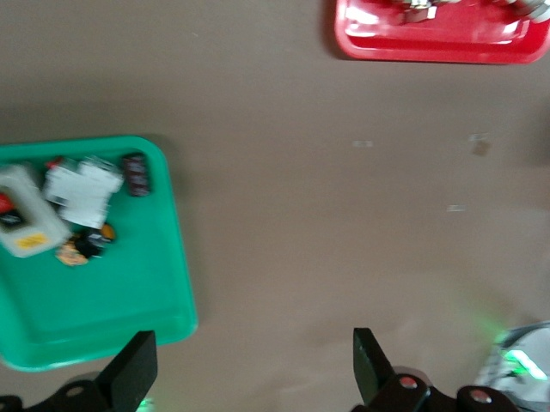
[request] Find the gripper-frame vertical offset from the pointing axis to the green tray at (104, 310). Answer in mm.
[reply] down by 121 mm
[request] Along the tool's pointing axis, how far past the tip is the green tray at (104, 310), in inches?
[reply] 13.0 in
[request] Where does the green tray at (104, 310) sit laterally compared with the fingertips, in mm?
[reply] left by 255 mm
